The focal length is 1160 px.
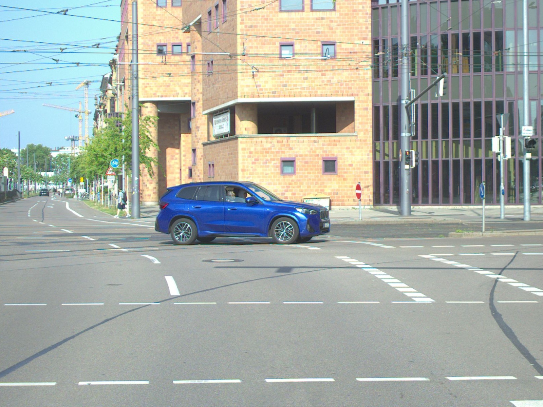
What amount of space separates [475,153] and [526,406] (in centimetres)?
6076

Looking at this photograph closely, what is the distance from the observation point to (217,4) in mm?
77236

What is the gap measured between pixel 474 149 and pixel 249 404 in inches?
2277

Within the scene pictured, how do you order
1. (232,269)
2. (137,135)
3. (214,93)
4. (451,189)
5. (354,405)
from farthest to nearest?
(214,93) → (137,135) → (451,189) → (232,269) → (354,405)

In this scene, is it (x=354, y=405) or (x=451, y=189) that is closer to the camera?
(x=354, y=405)

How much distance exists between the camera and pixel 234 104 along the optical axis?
70.9 m

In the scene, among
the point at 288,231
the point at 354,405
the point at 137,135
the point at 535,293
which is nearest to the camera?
the point at 354,405

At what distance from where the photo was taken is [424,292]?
16.7 m

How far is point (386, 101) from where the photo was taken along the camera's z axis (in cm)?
6731

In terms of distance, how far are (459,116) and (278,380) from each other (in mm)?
56851

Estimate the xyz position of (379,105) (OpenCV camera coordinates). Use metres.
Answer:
(6.20, -5.60, 66.66)

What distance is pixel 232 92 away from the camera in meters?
72.5

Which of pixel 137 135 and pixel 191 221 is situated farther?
pixel 137 135

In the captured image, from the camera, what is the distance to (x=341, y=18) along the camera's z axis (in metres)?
66.7

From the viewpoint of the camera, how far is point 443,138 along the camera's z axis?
214 ft

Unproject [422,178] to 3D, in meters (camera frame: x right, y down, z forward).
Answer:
(8.55, -1.40, 65.99)

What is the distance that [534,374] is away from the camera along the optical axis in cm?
939

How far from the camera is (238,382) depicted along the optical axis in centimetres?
896

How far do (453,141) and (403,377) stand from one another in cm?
5670

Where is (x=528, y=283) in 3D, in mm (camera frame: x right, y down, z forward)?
(4043, 1250, 18228)

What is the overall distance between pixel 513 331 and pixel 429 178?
5383 cm

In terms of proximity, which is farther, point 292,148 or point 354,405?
point 292,148

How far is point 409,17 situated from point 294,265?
4653cm
